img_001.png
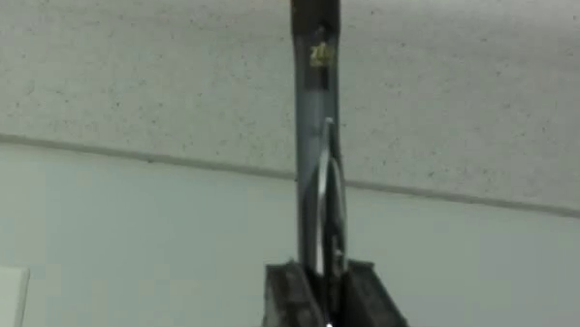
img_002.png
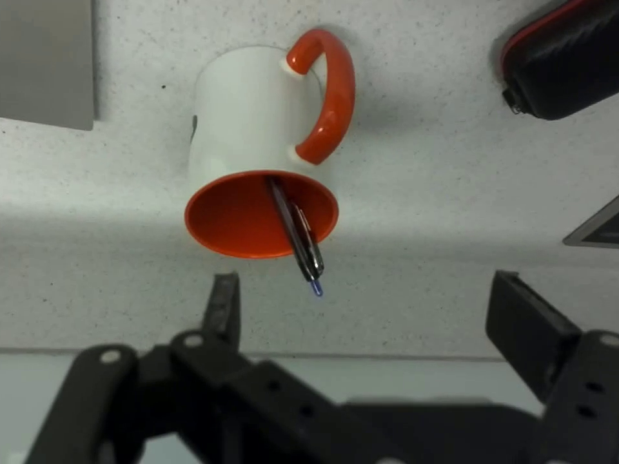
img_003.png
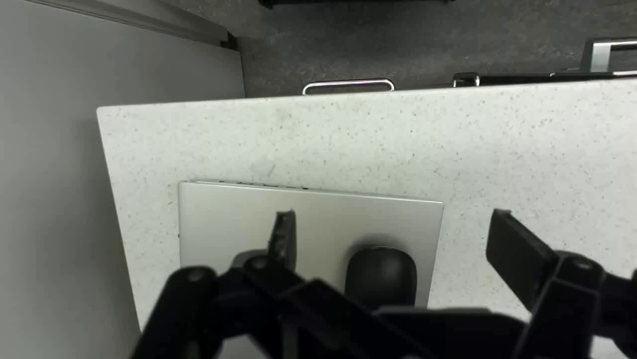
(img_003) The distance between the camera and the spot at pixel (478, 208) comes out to 33.5 cm.
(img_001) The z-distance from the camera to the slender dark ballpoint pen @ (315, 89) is 17.0 cm.
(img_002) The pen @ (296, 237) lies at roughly 26.9 cm from the camera.
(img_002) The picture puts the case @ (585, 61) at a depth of 26.7 cm.
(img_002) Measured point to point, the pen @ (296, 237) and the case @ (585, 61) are 18.1 cm apart.
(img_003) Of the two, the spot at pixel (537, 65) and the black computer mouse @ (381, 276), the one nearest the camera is the black computer mouse @ (381, 276).
